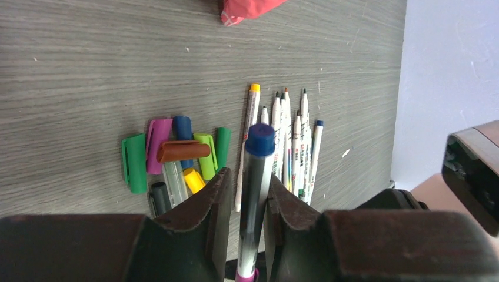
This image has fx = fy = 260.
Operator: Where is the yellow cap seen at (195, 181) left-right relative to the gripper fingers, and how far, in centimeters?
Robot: 4.2 centimeters to the left
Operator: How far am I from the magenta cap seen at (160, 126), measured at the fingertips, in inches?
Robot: 2.9 inches
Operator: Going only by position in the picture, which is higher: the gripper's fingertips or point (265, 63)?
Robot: point (265, 63)
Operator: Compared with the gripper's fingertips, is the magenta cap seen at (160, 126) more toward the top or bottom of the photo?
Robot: top
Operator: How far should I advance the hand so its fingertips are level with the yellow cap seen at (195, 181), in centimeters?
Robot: 2.7 centimeters
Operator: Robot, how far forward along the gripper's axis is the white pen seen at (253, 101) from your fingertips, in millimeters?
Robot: 108 millimeters
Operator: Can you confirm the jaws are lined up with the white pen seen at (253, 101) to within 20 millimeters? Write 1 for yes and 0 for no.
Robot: 0
